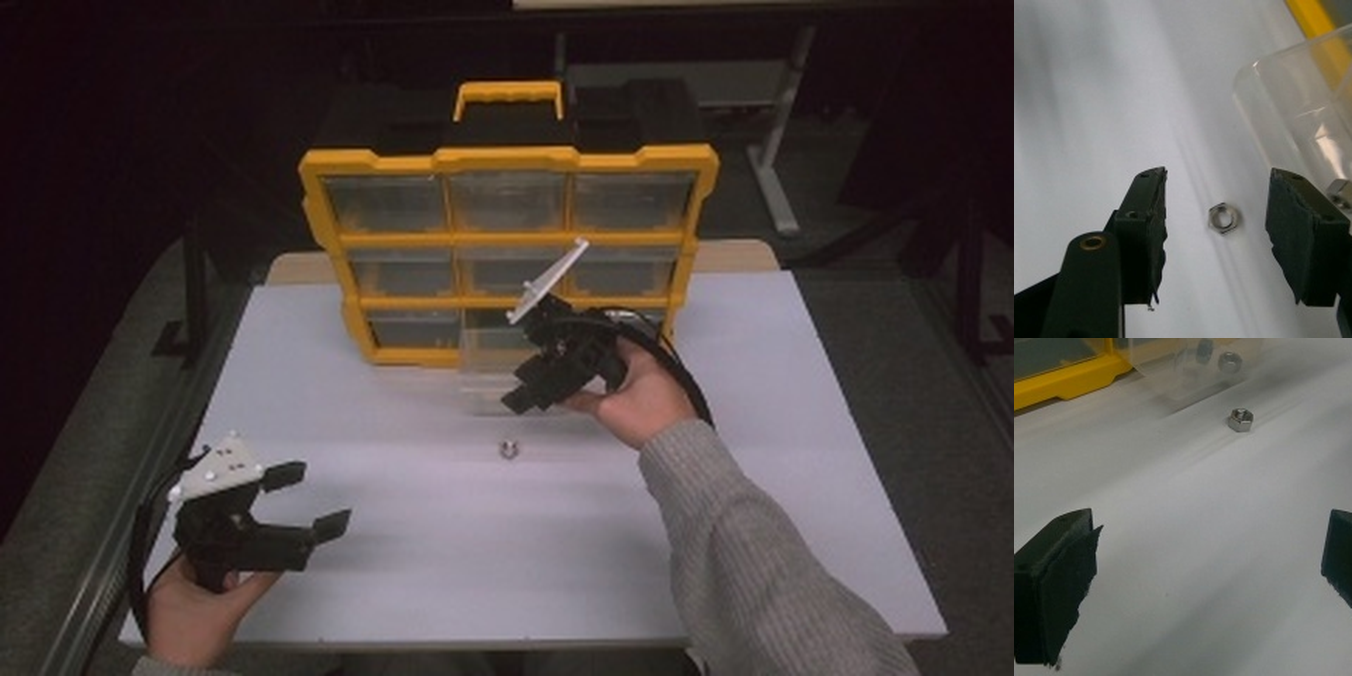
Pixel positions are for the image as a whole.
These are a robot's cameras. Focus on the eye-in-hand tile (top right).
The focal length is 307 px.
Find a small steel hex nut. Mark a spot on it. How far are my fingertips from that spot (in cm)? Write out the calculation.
Where the fingertips would meet: pixel (1210, 186), depth ≈ 11.2 cm
Small steel hex nut: pixel (1224, 217), depth ≈ 23.2 cm
Forward = object depth - fingertip depth = 23.2 - 11.2 = 12.0 cm
Right of the fingertips ≈ 2.0 cm
Down from the fingertips ≈ 3.0 cm
Distance = √(forward² + right² + down²) = √(12.0² + 2.0² + 3.0²) = 12.5 cm
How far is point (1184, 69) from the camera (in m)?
0.280
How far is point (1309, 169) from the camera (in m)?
0.237
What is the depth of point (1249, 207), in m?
0.233
